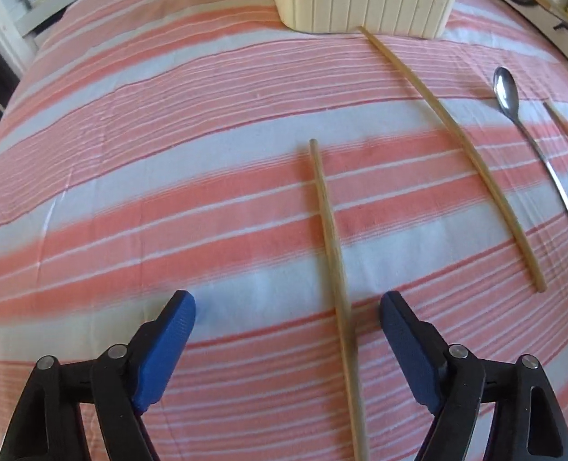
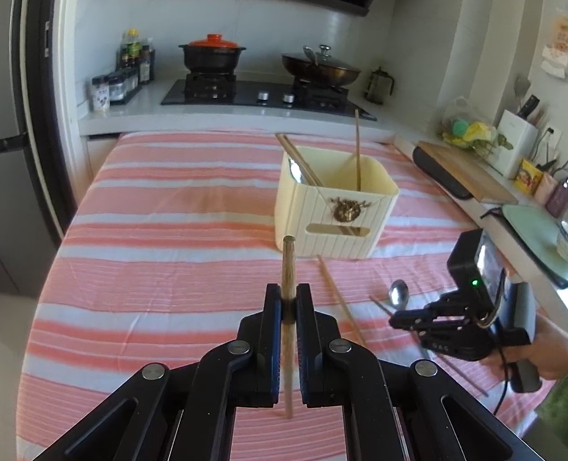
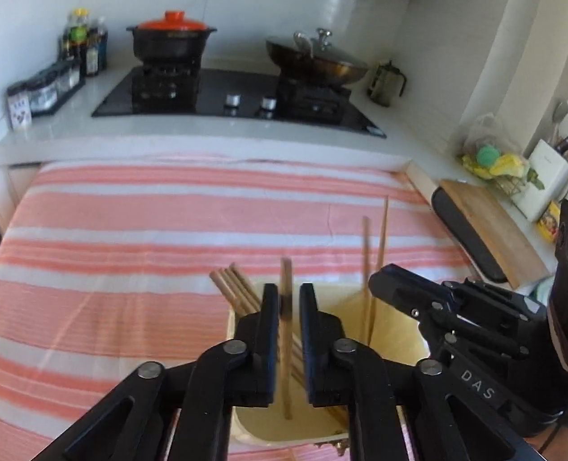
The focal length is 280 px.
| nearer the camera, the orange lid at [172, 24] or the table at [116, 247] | the table |
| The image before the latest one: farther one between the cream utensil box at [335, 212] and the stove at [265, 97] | the stove |
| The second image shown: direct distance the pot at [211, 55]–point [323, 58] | 417 mm |
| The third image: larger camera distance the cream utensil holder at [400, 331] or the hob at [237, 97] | the hob |
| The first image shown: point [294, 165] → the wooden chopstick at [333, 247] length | 47 mm |
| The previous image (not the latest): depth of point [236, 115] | 724 mm |
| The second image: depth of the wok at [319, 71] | 854 mm |
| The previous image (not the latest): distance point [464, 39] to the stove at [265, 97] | 851 mm |
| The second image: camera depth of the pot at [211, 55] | 782 mm |
